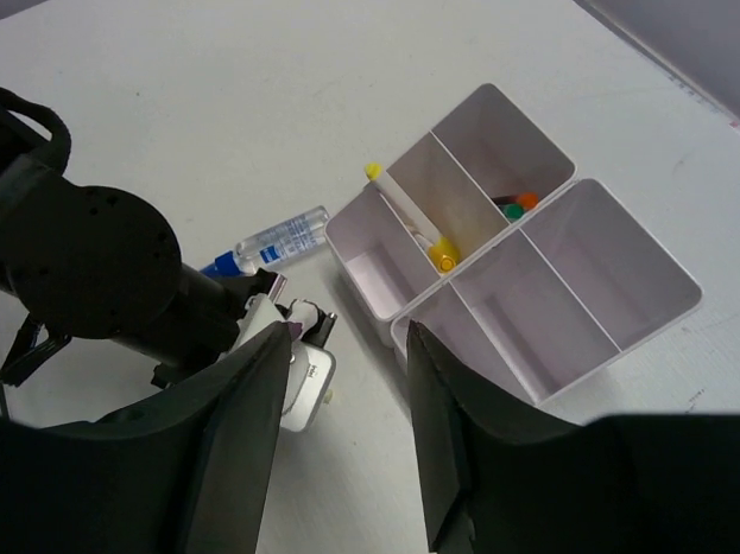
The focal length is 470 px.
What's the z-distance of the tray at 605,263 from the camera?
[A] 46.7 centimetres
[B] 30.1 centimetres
[B]
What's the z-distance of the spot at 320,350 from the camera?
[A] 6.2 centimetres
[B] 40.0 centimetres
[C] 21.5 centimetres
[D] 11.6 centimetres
[C]
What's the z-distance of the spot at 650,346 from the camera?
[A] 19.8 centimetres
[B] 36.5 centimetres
[B]
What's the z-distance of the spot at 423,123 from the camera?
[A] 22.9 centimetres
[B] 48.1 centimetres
[B]
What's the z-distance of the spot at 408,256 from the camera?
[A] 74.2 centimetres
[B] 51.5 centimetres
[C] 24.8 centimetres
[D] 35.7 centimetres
[D]
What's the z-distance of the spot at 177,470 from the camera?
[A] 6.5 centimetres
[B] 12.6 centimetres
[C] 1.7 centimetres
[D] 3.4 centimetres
[A]
